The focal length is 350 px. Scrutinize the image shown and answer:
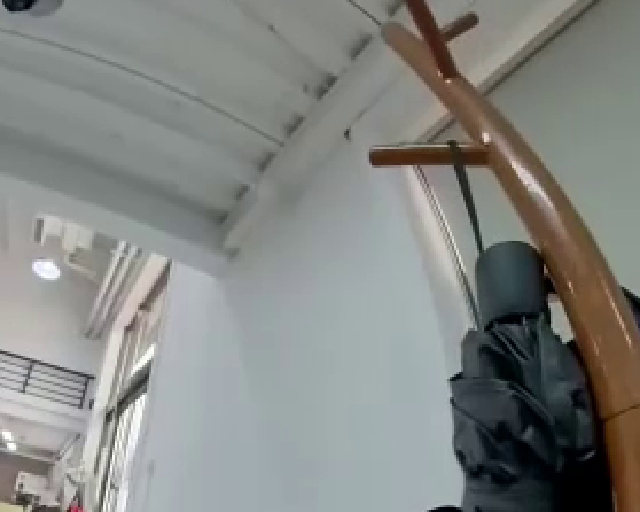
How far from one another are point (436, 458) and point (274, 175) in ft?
4.832

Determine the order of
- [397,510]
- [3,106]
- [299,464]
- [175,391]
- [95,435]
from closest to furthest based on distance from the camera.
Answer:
[397,510]
[299,464]
[3,106]
[175,391]
[95,435]

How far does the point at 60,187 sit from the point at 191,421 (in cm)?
148.2

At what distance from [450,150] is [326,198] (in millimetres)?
1273

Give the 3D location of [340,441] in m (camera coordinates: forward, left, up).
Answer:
(0.930, -0.088, -0.513)

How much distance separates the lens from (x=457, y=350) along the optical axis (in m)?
0.890

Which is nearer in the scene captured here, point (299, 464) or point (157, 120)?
point (299, 464)

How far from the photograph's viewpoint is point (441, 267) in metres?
1.108

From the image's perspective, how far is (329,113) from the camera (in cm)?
163.4

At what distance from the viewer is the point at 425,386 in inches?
33.14

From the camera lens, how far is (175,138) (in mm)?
1723

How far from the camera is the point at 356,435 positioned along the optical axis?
0.907 metres

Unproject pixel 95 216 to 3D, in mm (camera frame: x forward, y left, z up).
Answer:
(1640, 1152, 279)

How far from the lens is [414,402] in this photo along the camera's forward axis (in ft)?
2.764

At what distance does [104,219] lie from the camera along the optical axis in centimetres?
166.3

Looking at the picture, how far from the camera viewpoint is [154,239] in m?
1.833

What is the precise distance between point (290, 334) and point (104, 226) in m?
1.208

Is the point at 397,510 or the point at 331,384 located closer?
the point at 397,510

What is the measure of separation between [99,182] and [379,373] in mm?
1696

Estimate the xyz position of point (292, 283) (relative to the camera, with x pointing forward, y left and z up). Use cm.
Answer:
(149.5, 11.1, -11.2)

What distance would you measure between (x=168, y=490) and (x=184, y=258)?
1394 millimetres

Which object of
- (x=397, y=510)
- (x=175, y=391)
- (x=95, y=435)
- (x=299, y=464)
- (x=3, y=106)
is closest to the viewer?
(x=397, y=510)

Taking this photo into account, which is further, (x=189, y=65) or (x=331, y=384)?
(x=189, y=65)
